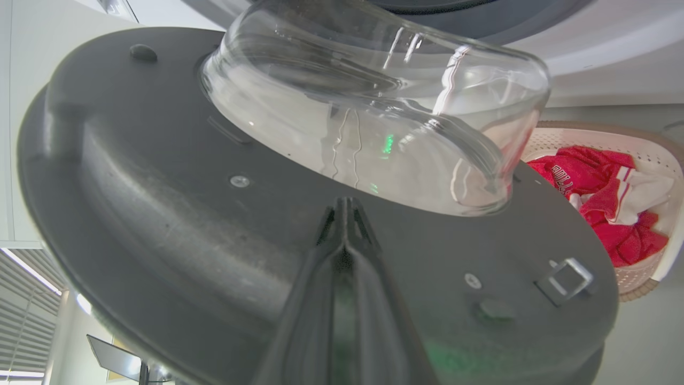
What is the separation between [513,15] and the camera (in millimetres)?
250

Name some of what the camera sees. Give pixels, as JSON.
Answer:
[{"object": "metal latch", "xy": [566, 278]}]

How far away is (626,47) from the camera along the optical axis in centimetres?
23.6

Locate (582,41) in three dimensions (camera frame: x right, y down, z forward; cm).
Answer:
(25.5, -15.5, 26.3)

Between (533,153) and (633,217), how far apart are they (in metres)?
0.184

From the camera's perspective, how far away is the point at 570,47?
277mm

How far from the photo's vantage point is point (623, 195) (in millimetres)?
406

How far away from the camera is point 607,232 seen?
40.6cm

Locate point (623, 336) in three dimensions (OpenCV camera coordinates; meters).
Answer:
(0.479, 0.246, 0.414)

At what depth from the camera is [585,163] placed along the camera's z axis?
0.456 m

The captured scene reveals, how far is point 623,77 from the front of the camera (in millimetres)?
287

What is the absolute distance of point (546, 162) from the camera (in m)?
0.496

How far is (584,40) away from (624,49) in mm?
36
